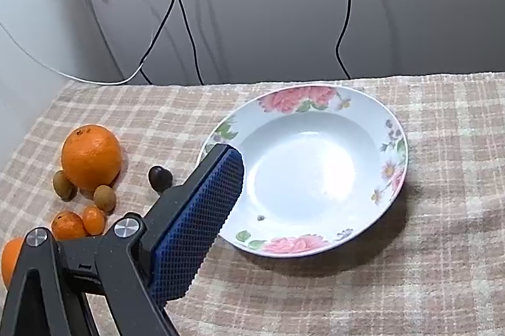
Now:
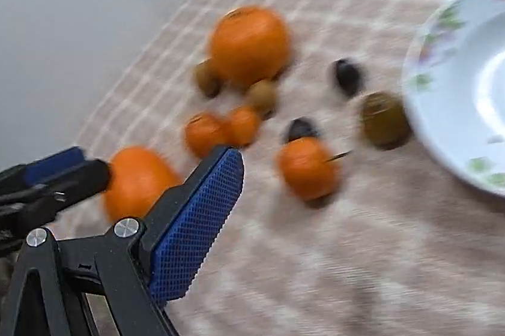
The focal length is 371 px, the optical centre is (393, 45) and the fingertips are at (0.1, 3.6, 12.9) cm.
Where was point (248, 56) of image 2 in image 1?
[90, 167]
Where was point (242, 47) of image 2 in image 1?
[86, 160]
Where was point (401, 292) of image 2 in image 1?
[212, 328]
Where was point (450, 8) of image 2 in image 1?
[225, 122]
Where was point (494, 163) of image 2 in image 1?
[250, 234]
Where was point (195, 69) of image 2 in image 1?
[54, 177]
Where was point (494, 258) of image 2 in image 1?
[271, 301]
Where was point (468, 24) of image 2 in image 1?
[240, 133]
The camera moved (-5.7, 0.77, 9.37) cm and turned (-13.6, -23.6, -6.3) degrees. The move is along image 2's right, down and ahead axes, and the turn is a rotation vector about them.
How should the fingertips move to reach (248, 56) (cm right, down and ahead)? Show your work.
Same point in image 1: (90, 167)
Lens distortion: too large to triangulate
Depth by eye ≈ 27.1 cm
Right of the camera ≈ -11.2 cm
Down from the camera ≈ 0.9 cm
Offset = (right, down, depth) - fingertips = (-11.2, 0.9, 27.1) - (0.1, 3.6, 12.9) = (-11.3, -2.7, 14.2) cm
Between the fingers? no
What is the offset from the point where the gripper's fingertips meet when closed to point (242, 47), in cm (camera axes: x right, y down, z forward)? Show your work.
Same point in image 1: (86, 160)
Lens distortion: too large to triangulate
Depth by eye ≈ 26.9 cm
Right of the camera ≈ -11.6 cm
Down from the camera ≈ 0.2 cm
Offset = (right, down, depth) - fingertips = (-11.6, 0.2, 26.9) - (0.1, 3.6, 12.9) = (-11.7, -3.4, 14.0) cm
Between the fingers? no
